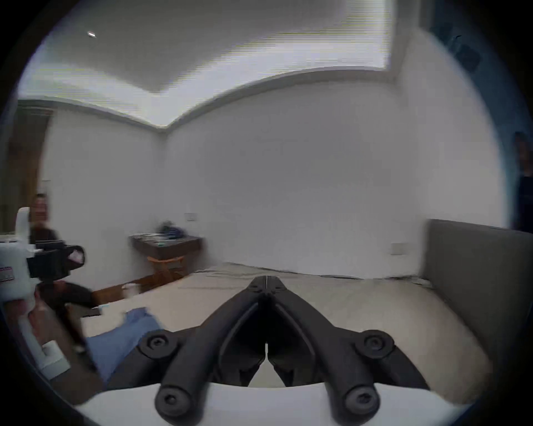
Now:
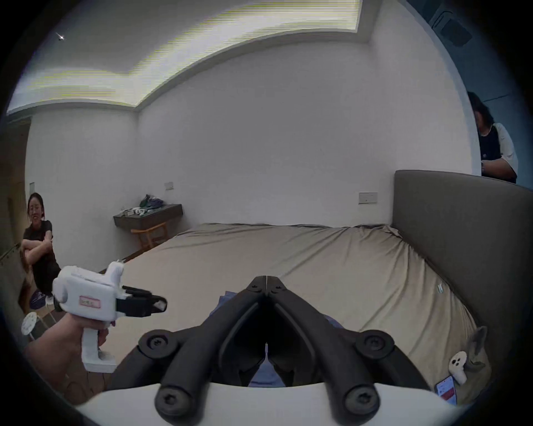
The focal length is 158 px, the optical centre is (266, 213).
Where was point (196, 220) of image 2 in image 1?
[219, 257]
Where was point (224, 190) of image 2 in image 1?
[251, 231]
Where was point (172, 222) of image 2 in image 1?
[192, 256]
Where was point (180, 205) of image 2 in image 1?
[201, 239]
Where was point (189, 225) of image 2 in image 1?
[211, 262]
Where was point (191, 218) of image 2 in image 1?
[213, 255]
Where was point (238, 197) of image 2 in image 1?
[266, 240]
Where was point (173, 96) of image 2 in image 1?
[203, 124]
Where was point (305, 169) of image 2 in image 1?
[340, 218]
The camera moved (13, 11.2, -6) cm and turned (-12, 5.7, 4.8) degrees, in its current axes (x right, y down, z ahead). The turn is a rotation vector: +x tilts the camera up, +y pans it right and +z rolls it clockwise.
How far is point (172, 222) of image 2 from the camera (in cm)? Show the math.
Match in image 1: (192, 256)
Lens distortion: too large to triangulate
Estimated depth ≈ 189.7 cm
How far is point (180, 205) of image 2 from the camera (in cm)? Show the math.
Match in image 1: (201, 239)
Lens distortion: too large to triangulate
Estimated depth ≈ 175.6 cm
